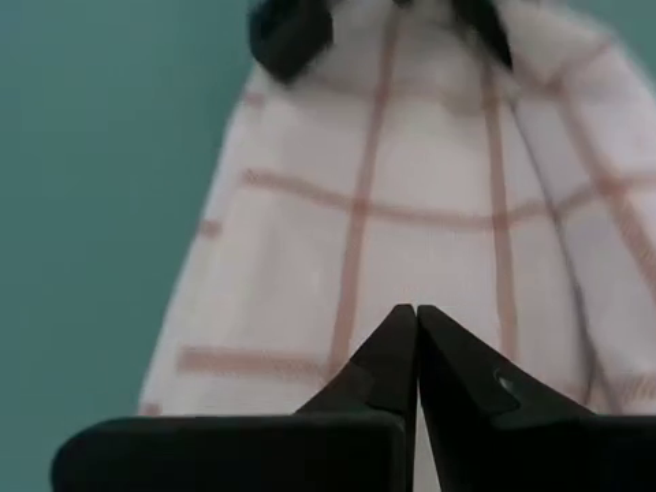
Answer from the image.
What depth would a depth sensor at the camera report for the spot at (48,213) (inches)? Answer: Approximately 7.0 inches.
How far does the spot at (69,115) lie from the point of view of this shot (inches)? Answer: The depth is 8.1 inches.
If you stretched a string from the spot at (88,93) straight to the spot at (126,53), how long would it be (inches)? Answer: Straight line: 1.2 inches.
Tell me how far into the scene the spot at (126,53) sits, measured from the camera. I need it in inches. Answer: The camera is 9.0 inches from the spot at (126,53).
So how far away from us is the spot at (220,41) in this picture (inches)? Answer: The spot at (220,41) sits about 9.3 inches away.
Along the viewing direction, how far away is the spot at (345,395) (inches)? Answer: Roughly 2.5 inches from the viewpoint.
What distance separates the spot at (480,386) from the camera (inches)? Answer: About 2.5 inches.
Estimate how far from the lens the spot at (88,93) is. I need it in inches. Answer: It's about 8.3 inches away.
